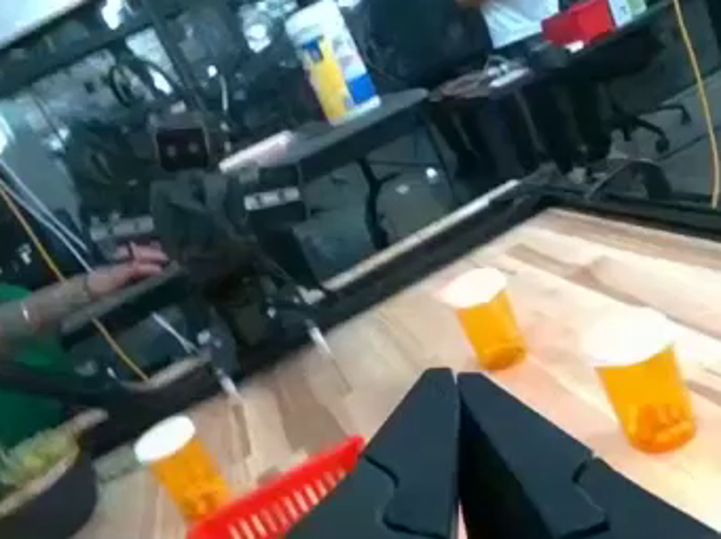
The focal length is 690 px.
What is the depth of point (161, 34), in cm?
320.1
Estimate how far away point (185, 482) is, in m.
0.51
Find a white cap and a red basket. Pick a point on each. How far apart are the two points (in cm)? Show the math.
White cap: at (168, 436), depth ≈ 51.8 cm
Red basket: at (256, 518), depth ≈ 39.3 cm
Offset in the image plane ≈ 9.5 cm
Depth offset = 51.8 - 39.3 = 12.5 cm
Straight-line distance = √(offset in the image plane² + depth offset²) = √(9.5² + 12.5²) = 15.7 cm
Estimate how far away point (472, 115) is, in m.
2.87
